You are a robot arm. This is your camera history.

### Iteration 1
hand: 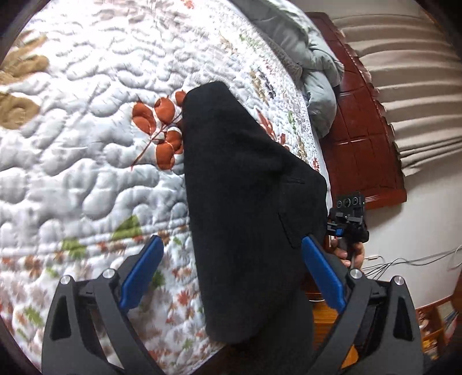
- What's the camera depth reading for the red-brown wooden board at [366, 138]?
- 0.893m
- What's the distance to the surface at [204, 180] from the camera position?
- 0.142m

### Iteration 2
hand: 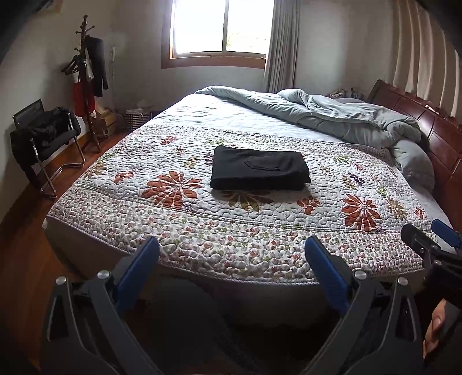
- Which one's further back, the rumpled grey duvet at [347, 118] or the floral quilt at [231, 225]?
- The rumpled grey duvet
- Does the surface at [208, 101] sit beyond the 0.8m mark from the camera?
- Yes
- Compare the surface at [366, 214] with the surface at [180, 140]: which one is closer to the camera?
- The surface at [366, 214]
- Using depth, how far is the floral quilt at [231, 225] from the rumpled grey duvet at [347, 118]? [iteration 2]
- 1.040m
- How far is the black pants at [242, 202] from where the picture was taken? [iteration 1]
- 0.165m
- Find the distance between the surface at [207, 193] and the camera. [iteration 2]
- 0.507m
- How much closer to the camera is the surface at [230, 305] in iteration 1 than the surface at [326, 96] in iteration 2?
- 1.750m
